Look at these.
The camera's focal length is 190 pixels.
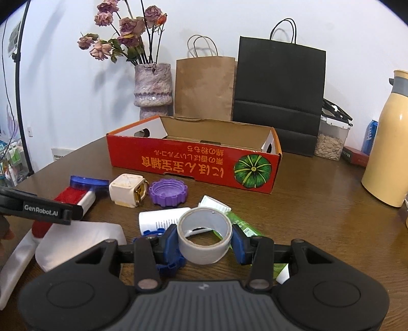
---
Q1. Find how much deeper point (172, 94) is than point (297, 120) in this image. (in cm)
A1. 13.1 cm

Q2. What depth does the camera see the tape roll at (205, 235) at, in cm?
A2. 21.4 cm

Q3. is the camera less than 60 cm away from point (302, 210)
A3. Yes

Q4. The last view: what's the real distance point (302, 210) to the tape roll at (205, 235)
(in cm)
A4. 16.0 cm

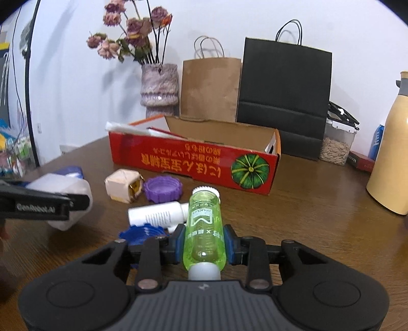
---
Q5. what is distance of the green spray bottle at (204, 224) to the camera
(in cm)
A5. 13.2 cm

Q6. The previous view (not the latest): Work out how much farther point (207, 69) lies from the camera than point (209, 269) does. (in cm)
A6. 34.0 cm

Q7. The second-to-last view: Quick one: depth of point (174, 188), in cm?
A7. 26.9 cm

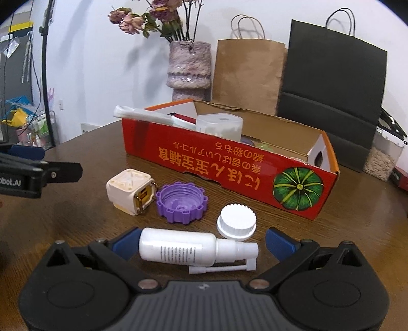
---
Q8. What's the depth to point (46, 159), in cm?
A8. 29.5 cm

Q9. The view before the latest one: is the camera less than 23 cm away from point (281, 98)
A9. No

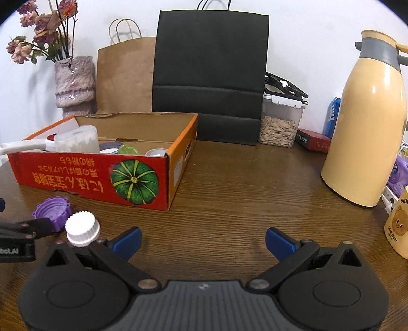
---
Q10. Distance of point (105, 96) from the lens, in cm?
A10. 44.8 cm

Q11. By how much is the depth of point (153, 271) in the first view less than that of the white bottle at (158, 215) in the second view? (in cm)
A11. 13.5 cm

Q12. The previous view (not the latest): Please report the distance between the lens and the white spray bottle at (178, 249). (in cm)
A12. 11.5 cm

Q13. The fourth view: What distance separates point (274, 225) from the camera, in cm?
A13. 20.8 cm

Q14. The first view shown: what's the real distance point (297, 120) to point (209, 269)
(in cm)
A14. 46.6 cm

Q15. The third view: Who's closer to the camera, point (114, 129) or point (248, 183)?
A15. Point (248, 183)

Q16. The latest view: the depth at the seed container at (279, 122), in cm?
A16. 41.4 cm

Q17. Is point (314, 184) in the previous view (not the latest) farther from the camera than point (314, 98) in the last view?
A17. No

